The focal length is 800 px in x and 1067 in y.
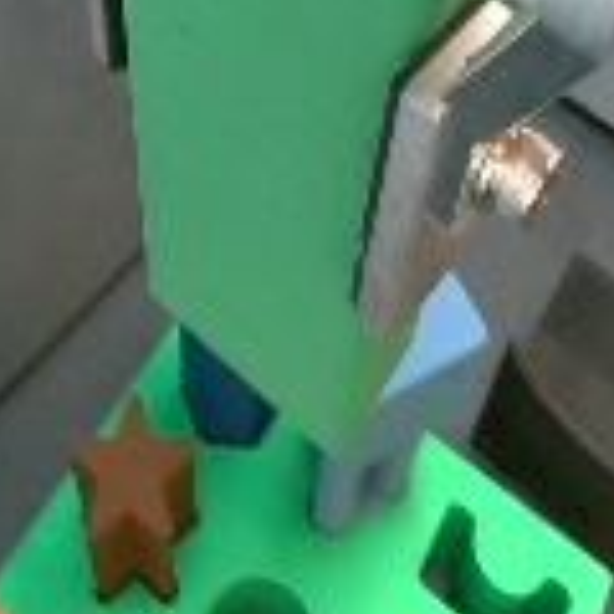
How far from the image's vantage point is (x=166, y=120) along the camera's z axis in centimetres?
17.3

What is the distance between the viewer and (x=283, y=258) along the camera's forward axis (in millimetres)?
179

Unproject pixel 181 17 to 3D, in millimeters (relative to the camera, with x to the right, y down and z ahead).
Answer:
(-24, -41, 151)

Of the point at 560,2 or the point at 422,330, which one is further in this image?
the point at 422,330

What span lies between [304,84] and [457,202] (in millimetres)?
31

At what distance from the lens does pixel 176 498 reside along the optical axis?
13.63 inches

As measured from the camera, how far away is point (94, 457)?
1.082 feet

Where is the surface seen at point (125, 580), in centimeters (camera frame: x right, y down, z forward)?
(-8.2, 9.3, 35.4)

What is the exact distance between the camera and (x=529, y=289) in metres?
0.526

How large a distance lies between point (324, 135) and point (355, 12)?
2.4 centimetres

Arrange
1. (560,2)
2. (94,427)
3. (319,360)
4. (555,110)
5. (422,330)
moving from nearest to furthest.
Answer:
1. (560,2)
2. (319,360)
3. (422,330)
4. (94,427)
5. (555,110)

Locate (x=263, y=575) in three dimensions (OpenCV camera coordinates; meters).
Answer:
(-0.020, 0.092, 0.368)

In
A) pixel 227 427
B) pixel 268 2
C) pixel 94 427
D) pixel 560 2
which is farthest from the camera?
pixel 94 427

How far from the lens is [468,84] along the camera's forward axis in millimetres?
117

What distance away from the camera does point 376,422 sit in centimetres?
30.9

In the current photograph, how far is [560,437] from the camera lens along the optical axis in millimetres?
419

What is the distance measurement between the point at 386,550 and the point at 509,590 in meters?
0.056

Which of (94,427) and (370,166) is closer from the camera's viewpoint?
(370,166)

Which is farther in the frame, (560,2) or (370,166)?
(370,166)

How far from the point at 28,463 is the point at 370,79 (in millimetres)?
357

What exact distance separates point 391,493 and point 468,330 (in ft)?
0.310

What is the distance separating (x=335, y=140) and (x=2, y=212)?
0.345m

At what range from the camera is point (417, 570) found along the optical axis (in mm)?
378
